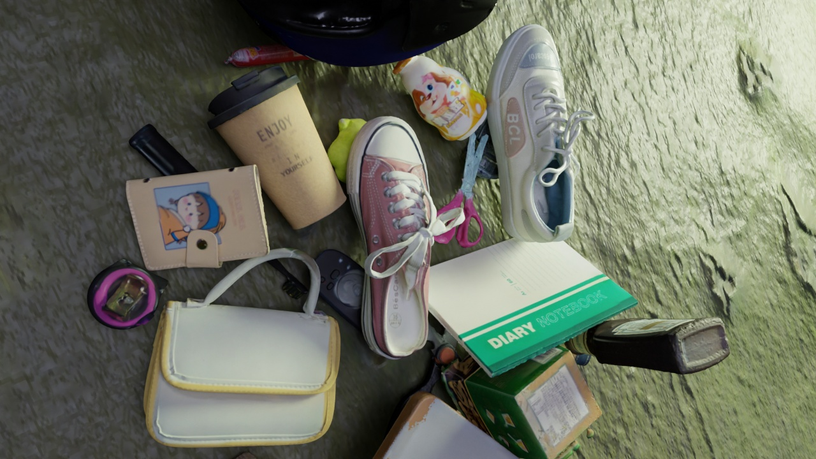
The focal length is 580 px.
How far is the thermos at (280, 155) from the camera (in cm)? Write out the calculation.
Edges: (235, 79), (339, 207)
Physical size parallel to the image plane ≈ 15.4 cm
Size in pixels = √((339 - 235)² + (207 - 79)²) = 165 px
Depth = focal length × physical size / size in pixels = 580 × 15.4 / 165 = 54.1 cm
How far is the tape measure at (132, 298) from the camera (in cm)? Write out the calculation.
Edges: (90, 284), (153, 316)
Physical size parallel to the image plane ≈ 6.1 cm
Size in pixels = √((153 - 90)² + (316 - 284)²) = 71 px
Depth = focal length × physical size / size in pixels = 580 × 6.1 / 71 = 49.8 cm
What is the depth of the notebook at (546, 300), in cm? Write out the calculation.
Edges: (429, 276), (636, 303)
Physical size parallel to the image plane ≈ 22.4 cm
Size in pixels = √((636 - 429)² + (303 - 276)²) = 209 px
Depth = focal length × physical size / size in pixels = 580 × 22.4 / 209 = 62.2 cm
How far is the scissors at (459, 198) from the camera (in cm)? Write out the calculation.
Edges: (474, 134), (459, 245)
Physical size parallel to the image plane ≈ 12.7 cm
Size in pixels = √((474 - 459)² + (245 - 134)²) = 112 px
Depth = focal length × physical size / size in pixels = 580 × 12.7 / 112 = 65.8 cm
